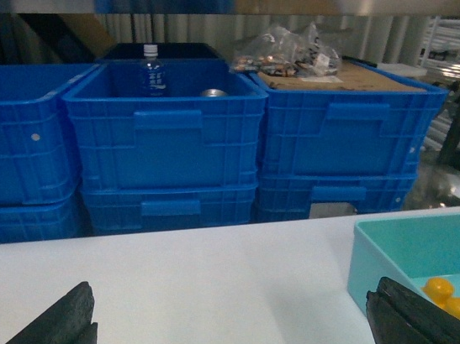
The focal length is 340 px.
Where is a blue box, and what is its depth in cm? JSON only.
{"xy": [182, 140], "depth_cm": 55.0}
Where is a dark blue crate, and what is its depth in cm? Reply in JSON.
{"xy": [319, 133], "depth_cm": 60.5}
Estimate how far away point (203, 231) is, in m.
0.568
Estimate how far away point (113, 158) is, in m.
0.554
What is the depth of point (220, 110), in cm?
53.0
